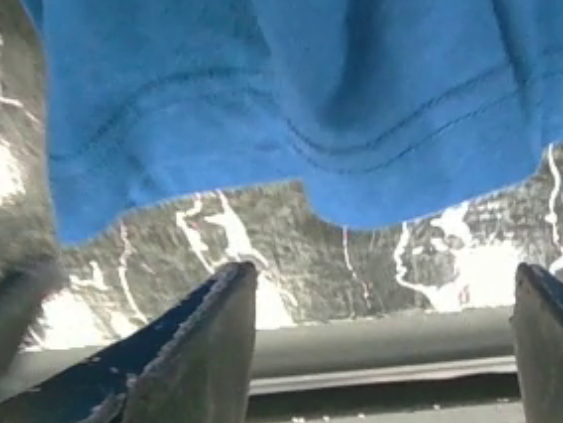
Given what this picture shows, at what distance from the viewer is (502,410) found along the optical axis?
266mm

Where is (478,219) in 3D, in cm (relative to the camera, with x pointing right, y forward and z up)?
(5.8, 22.3, -0.2)

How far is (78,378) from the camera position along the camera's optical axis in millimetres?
96

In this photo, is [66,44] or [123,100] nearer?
[66,44]

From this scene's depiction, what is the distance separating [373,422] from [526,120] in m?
0.147

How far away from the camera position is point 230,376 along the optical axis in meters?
0.131

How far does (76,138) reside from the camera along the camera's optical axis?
7.59 inches

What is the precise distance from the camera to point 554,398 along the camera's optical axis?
0.111 metres

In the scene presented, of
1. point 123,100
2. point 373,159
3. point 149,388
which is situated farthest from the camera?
point 123,100

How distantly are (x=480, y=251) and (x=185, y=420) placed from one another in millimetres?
146

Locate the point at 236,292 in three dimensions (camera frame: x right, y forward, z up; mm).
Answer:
(-7, 134, -14)

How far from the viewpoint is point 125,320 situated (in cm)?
26.4

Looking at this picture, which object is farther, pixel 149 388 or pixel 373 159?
pixel 373 159

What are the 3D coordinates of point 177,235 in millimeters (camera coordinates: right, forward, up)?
(-30, 241, -7)

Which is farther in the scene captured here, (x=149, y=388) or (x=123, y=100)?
(x=123, y=100)

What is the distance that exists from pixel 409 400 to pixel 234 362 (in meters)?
0.156

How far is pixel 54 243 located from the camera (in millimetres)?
248

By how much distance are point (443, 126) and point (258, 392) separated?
152mm

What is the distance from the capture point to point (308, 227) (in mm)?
232

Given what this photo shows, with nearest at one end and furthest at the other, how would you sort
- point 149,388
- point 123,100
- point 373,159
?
point 149,388 < point 373,159 < point 123,100

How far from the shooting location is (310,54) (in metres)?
0.156

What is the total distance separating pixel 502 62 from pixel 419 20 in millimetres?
22

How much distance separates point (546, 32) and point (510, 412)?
0.145 metres
